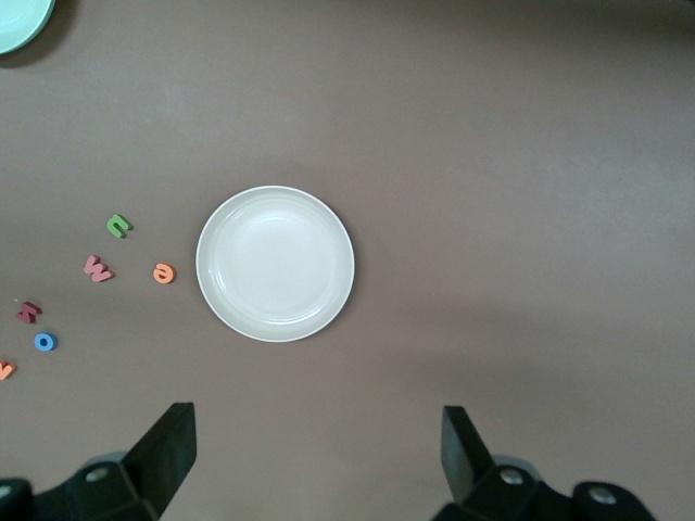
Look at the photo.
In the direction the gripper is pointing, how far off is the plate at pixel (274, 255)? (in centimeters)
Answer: About 38.5 centimeters along the axis.
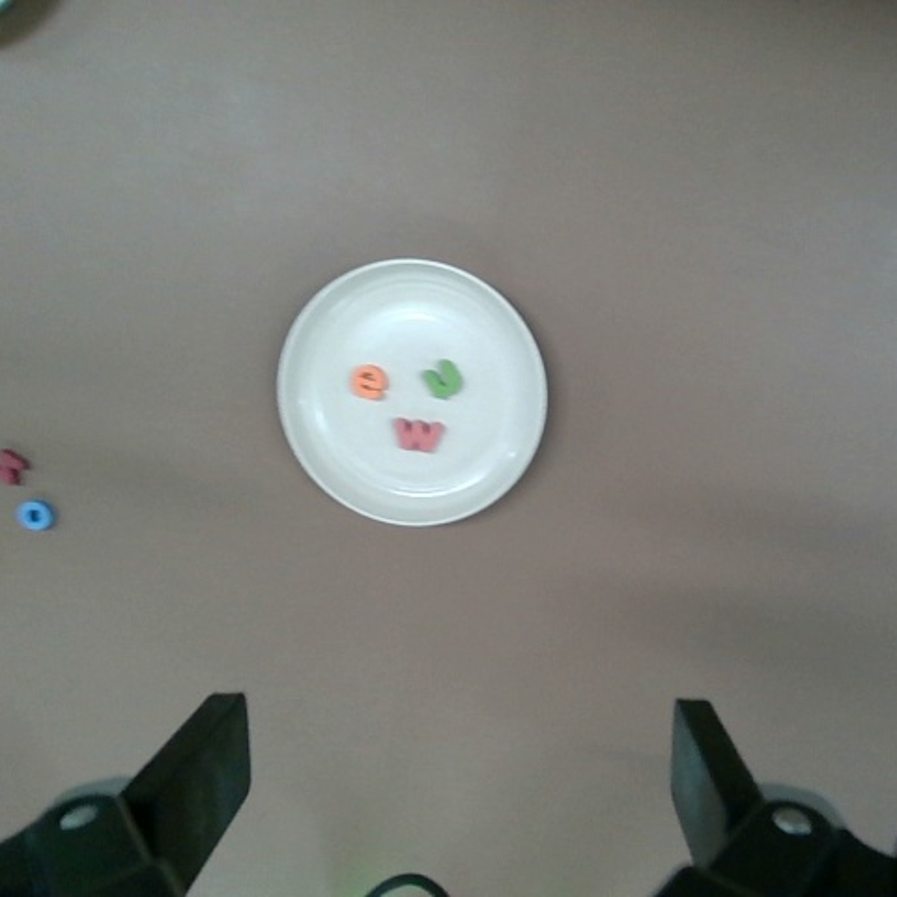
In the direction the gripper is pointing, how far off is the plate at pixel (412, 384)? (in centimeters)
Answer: About 39.9 centimeters along the axis.
